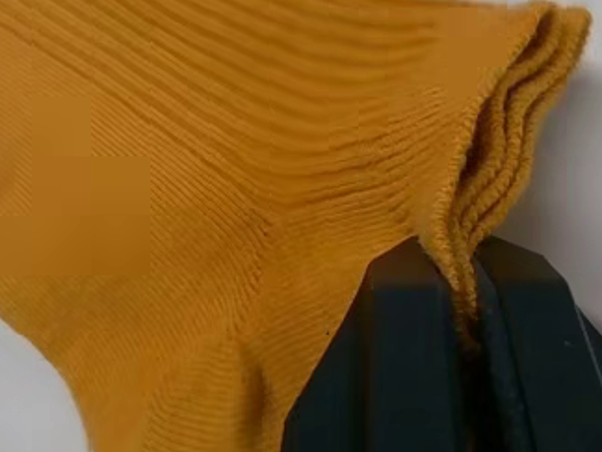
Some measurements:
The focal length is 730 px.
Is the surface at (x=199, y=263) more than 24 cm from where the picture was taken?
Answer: no
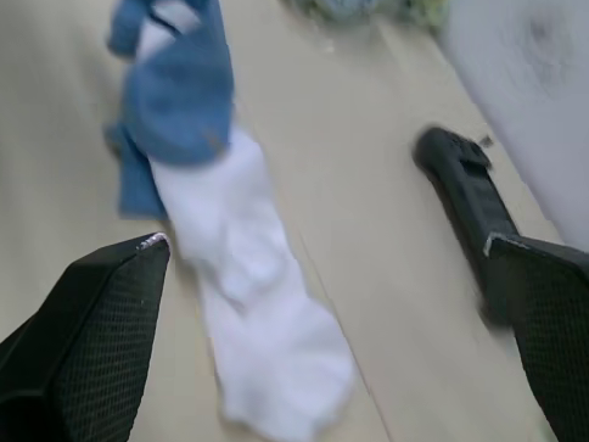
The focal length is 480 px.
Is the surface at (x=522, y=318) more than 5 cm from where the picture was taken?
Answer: yes
